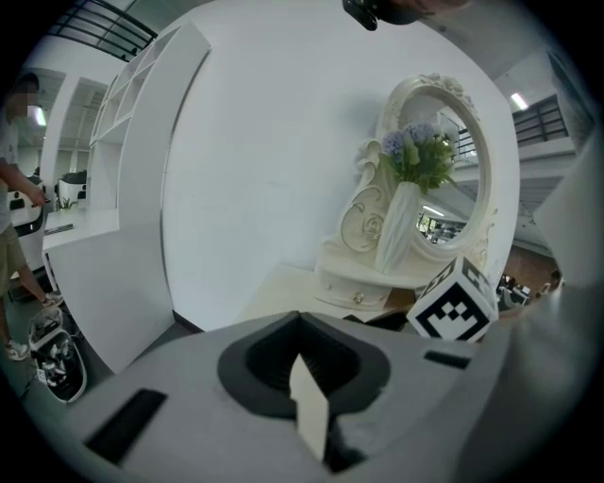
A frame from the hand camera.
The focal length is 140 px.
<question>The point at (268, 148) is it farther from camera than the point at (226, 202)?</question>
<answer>no</answer>
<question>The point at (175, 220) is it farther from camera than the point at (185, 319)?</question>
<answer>no</answer>
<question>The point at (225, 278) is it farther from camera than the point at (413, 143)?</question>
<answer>yes</answer>
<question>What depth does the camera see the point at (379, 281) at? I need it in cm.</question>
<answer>26.9 cm</answer>
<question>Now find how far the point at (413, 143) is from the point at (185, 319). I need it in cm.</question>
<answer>133.8 cm</answer>
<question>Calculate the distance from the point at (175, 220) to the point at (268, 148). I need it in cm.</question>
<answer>57.9 cm</answer>
